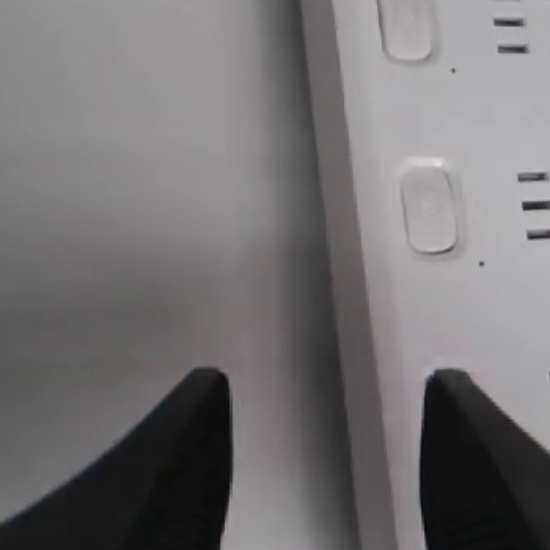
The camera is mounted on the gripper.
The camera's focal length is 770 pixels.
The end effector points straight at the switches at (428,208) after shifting 0.9 in right and 1.0 in up.
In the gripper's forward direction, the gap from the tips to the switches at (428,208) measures 2.0 in.
